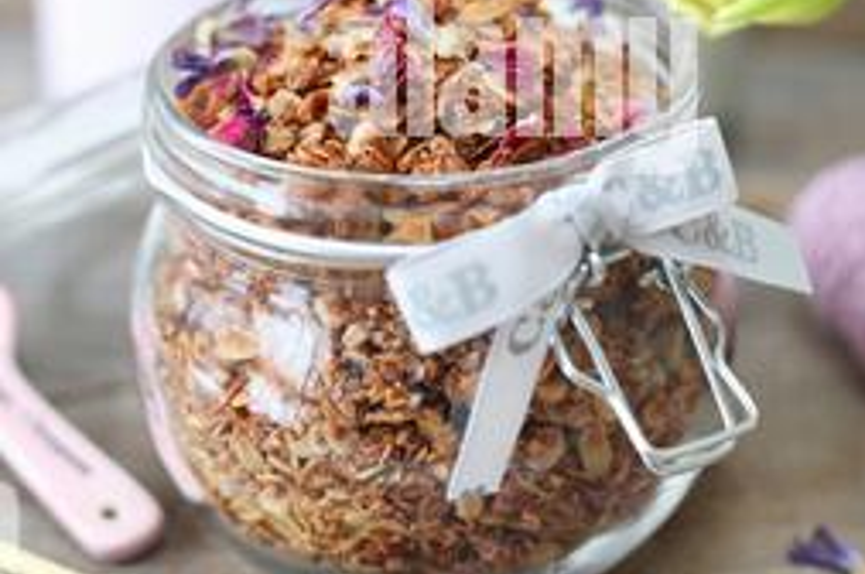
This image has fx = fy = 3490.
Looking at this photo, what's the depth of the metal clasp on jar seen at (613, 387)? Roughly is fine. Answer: 68 centimetres
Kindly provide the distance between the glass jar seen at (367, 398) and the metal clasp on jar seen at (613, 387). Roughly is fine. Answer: 5 centimetres
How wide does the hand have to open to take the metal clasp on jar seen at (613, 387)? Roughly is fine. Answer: 3 centimetres
